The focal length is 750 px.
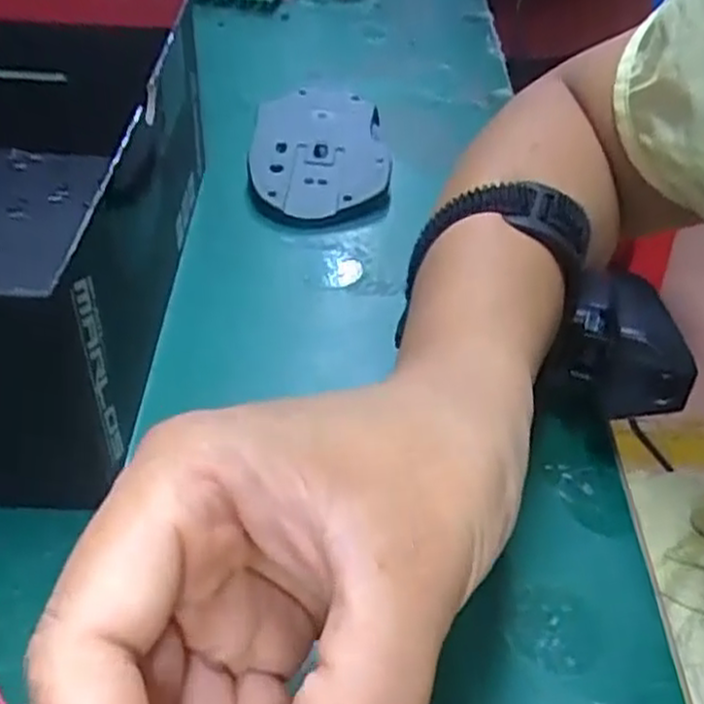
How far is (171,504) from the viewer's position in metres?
0.128

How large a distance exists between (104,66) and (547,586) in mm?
328

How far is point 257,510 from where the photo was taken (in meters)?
0.134

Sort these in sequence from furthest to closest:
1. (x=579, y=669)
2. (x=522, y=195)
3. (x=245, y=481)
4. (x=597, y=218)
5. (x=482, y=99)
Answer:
1. (x=482, y=99)
2. (x=597, y=218)
3. (x=522, y=195)
4. (x=579, y=669)
5. (x=245, y=481)

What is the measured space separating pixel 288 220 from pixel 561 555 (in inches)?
8.45

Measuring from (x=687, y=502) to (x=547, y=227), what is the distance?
0.187 metres

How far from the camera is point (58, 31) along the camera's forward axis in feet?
1.225

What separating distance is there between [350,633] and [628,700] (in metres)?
0.125

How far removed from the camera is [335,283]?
1.141ft

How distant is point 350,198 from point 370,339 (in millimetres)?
103

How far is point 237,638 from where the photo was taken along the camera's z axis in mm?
147

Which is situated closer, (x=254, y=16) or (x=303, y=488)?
(x=303, y=488)

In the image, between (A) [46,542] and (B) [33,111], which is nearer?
(A) [46,542]

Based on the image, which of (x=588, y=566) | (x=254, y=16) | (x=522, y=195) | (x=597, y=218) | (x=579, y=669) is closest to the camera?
(x=579, y=669)

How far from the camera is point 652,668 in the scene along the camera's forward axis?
0.213 m

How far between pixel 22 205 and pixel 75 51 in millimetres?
80

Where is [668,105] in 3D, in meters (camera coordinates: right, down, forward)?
(0.107, -0.083, 0.260)

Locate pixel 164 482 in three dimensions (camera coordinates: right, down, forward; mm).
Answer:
(-33, 23, 130)

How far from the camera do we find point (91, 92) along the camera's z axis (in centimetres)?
40.3

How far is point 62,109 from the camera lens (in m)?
0.407

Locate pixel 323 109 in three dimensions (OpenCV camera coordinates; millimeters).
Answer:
(-16, -138, 439)

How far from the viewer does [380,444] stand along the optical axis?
14.5 centimetres

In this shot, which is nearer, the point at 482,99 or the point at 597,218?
the point at 597,218
